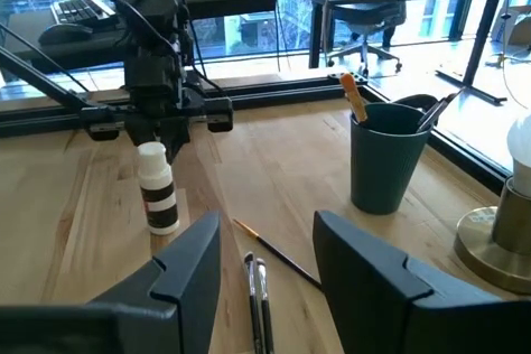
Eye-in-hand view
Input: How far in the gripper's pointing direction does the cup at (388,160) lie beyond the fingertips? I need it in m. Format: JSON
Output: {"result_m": 0.244}
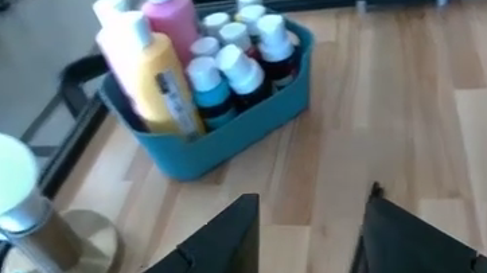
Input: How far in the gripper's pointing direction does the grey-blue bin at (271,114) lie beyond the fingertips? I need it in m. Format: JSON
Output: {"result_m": 0.324}
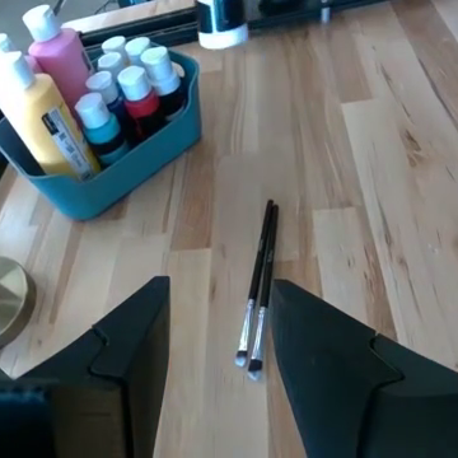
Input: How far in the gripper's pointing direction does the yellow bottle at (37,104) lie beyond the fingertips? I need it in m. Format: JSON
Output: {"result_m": 0.252}
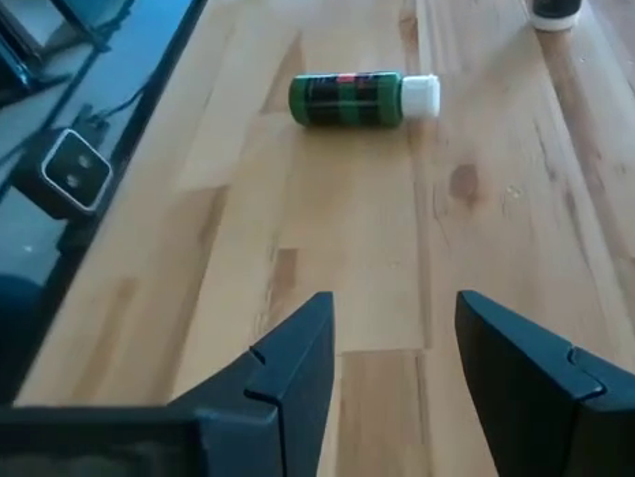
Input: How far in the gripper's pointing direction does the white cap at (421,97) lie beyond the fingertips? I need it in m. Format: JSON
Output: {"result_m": 0.194}
